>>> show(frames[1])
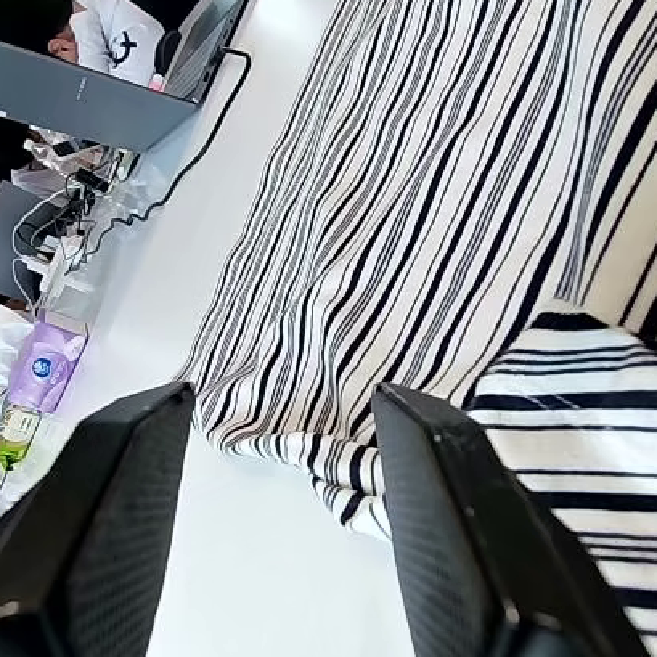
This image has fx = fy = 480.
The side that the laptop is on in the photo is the left.
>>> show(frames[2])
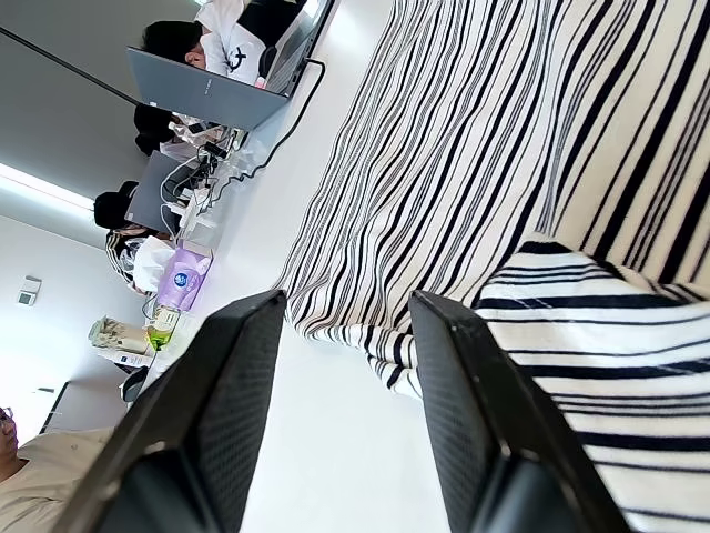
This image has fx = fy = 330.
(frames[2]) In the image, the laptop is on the left.
